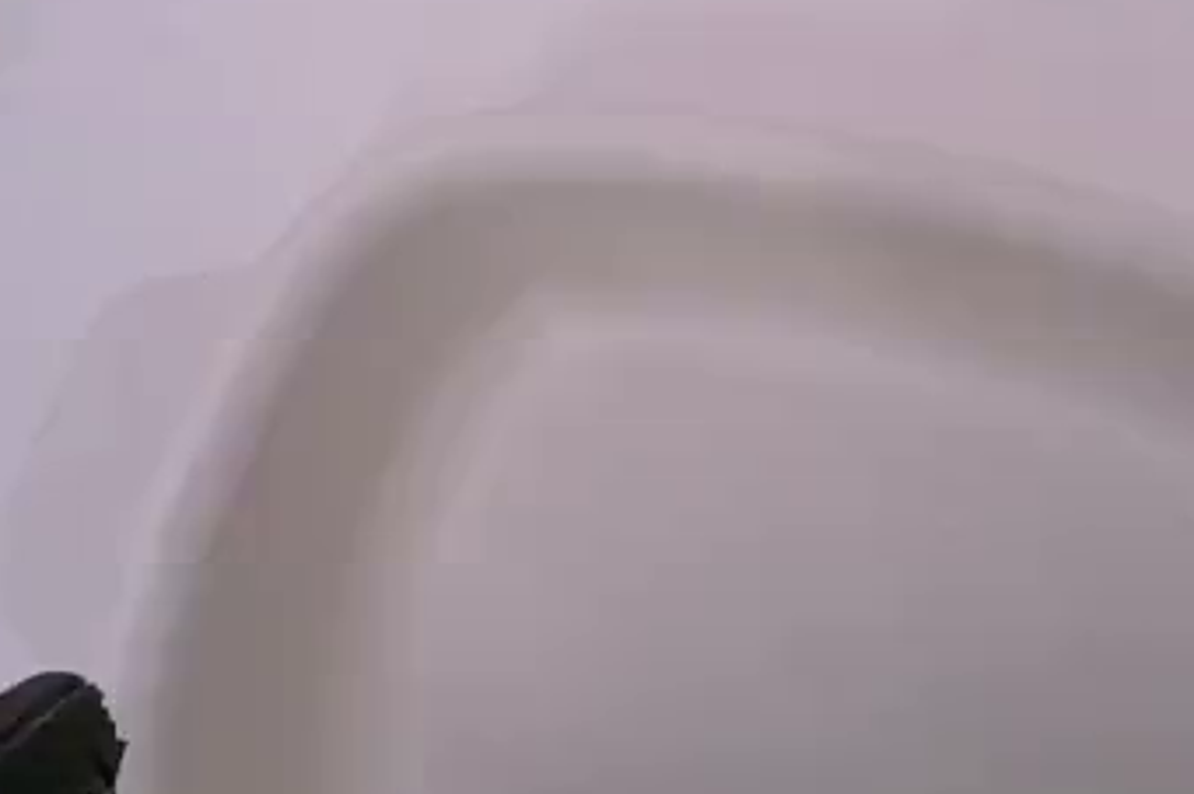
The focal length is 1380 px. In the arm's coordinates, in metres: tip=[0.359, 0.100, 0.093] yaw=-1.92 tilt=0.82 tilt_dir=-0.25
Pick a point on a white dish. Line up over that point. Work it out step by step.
White dish: pixel (831, 540)
Where the gripper would land: (864, 757)
Gap right in the image ≈ -0.003 m
Gap up in the image ≈ 0.033 m
Image right, in the arm's axes = (cos(yaw), sin(yaw)) = (cos(-1.92), sin(-1.92)) = (-0.342, -0.940)
Image up, in the arm's axes = (-sin(yaw), cos(yaw)) = (0.940, -0.342)
Move = gap right × image right + gap up × image up = -0.003 × (-0.342, -0.940) + 0.033 × (0.940, -0.342) = (0.032, -0.008) m
New position = tip + move = (0.359, 0.100) + (0.032, -0.008) = (0.391, 0.092) m
Distance to move = √(0.032² + (-0.008)²) = 0.033 m
Lined up before moving (within 0.02 m)? 0.033 ≥ 0.02, so no
